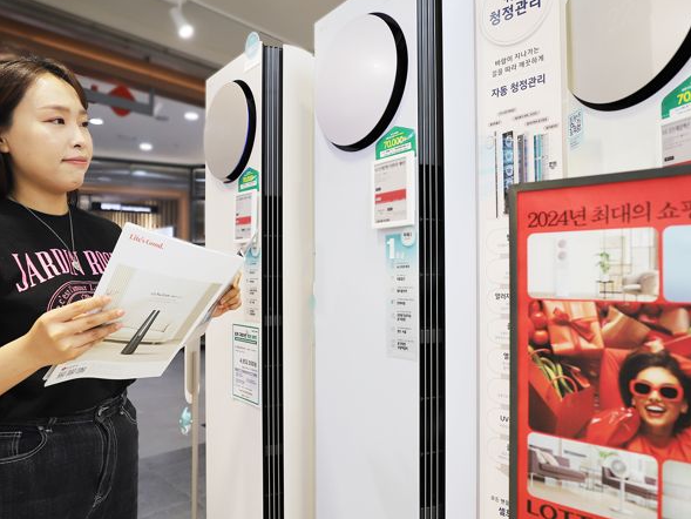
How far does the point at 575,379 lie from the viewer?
2.04 ft

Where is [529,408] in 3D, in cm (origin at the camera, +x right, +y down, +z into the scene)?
(26, 21, 66)

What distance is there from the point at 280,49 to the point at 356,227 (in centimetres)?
74

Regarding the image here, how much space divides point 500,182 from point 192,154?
25.6 ft

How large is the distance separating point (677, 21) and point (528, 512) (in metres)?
0.79

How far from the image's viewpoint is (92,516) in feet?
3.90

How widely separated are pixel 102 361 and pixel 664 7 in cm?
124

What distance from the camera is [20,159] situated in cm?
118

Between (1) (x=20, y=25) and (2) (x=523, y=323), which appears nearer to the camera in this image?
(2) (x=523, y=323)

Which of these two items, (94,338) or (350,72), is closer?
(94,338)

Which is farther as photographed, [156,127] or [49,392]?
[156,127]

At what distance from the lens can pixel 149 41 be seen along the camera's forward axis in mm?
4655

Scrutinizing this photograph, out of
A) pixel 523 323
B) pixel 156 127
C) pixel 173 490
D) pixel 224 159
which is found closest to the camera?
pixel 523 323

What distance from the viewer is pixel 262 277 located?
166cm

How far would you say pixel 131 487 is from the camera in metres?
1.28

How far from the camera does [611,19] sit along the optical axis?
33.8 inches

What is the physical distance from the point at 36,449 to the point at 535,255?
107cm

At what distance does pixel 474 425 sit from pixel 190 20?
4.29 metres

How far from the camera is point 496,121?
3.56ft

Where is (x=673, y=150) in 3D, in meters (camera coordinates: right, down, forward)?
(0.55, -0.18, 0.78)

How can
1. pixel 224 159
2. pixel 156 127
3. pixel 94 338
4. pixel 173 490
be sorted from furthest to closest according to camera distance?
pixel 156 127, pixel 173 490, pixel 224 159, pixel 94 338

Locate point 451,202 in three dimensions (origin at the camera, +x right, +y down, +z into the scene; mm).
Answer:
(246, -131, 1124)

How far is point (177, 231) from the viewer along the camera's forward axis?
28.0 ft
